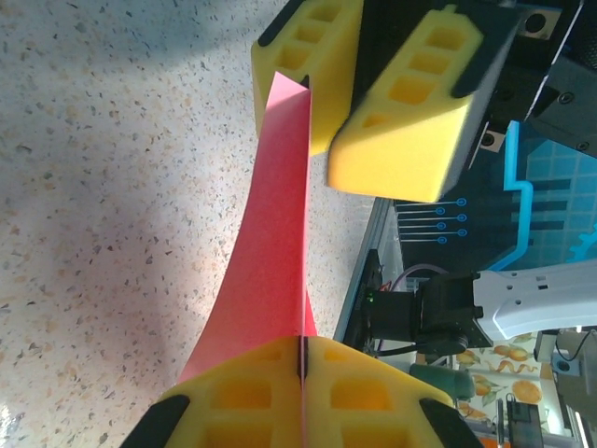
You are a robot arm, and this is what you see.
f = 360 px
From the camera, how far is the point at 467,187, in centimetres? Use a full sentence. Looking through the camera, the point at 467,187 is about 68.2cm away.
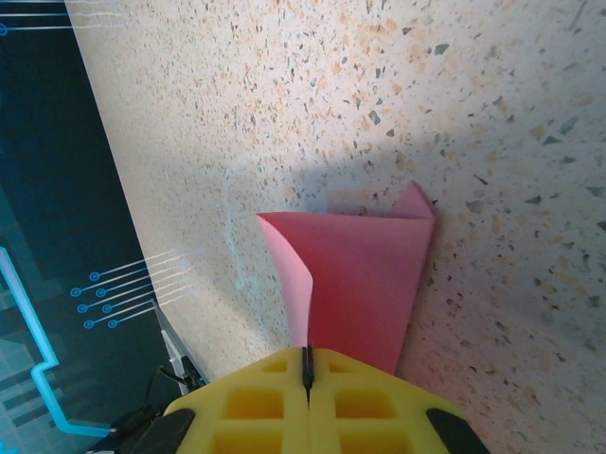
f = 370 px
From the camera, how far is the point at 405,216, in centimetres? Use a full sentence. Looking through the camera, the point at 405,216 is about 11.4cm away.
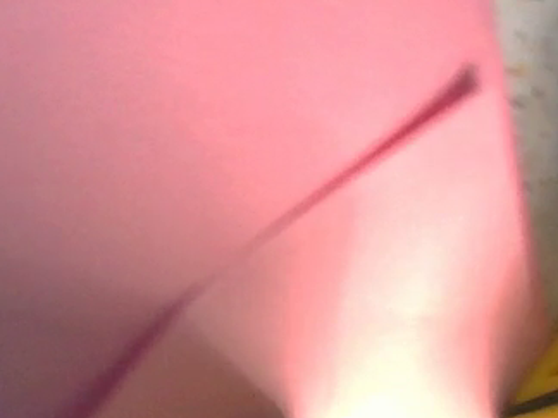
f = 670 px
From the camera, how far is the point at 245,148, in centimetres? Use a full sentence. Looking through the camera, the point at 245,148 is about 7.4cm away.
